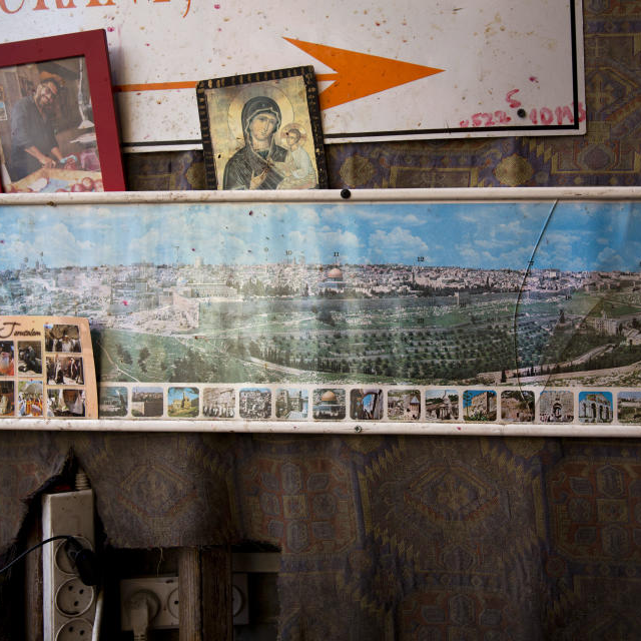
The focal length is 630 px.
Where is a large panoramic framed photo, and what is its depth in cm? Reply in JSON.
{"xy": [371, 307], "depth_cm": 70.4}
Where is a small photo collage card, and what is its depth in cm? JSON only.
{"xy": [24, 368], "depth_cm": 72.1}
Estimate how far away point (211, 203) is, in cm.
71.6
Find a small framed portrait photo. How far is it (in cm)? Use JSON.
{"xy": [44, 115], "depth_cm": 72.7}
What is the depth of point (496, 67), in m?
0.70
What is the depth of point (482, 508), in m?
0.70
